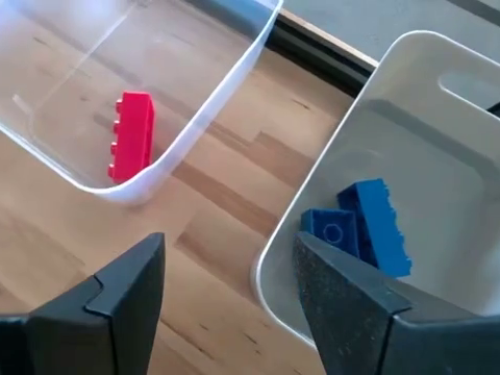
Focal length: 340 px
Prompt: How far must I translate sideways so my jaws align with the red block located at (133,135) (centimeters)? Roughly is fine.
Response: From here, 6 centimetres to the left.

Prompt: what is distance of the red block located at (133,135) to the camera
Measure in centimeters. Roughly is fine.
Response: I'd say 23 centimetres.

